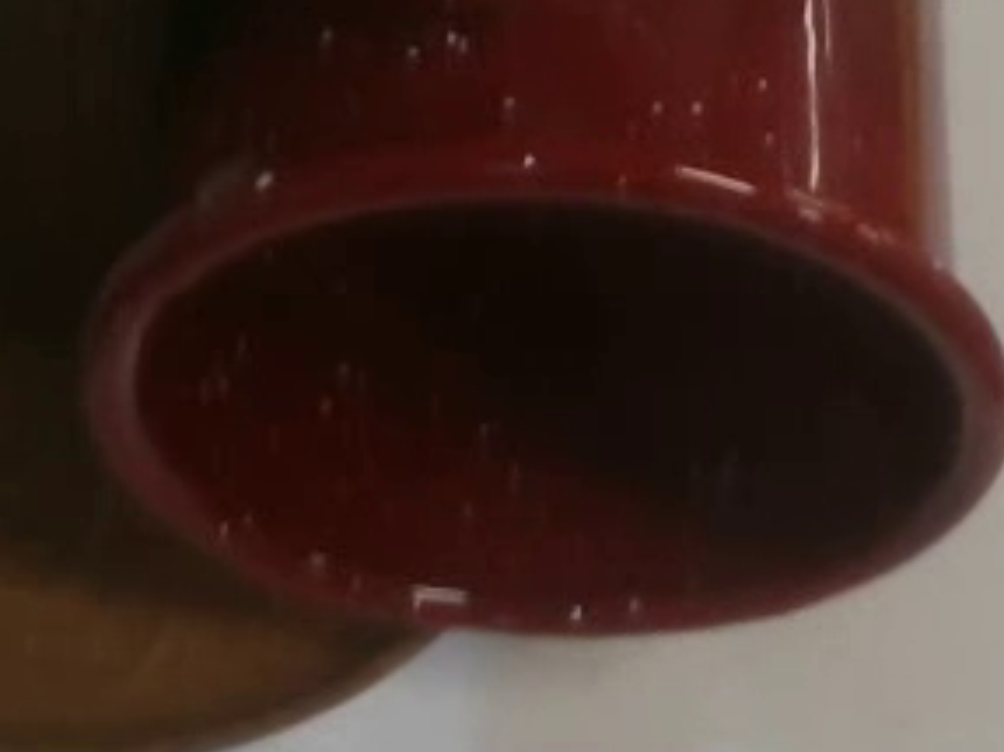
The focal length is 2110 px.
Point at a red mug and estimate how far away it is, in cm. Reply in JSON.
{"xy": [540, 313], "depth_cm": 27.9}
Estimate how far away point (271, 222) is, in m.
0.20
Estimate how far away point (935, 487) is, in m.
0.23
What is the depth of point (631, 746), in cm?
29.4
